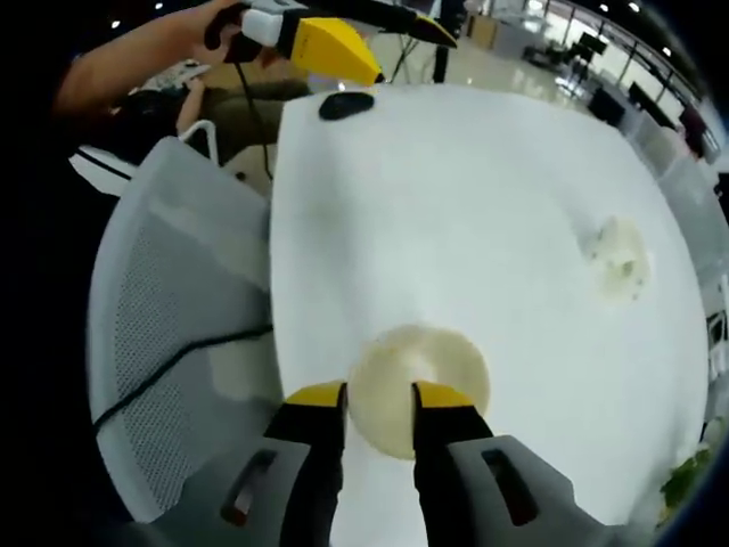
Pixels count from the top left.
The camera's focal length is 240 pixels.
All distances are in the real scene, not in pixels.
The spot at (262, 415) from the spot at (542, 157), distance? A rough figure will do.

56 cm

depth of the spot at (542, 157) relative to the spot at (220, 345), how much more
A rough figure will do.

13 cm

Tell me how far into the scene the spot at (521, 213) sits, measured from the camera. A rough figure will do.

27 cm

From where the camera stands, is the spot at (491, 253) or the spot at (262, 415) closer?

The spot at (262, 415)

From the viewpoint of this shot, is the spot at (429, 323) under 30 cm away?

Yes

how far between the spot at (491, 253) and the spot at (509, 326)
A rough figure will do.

8 cm

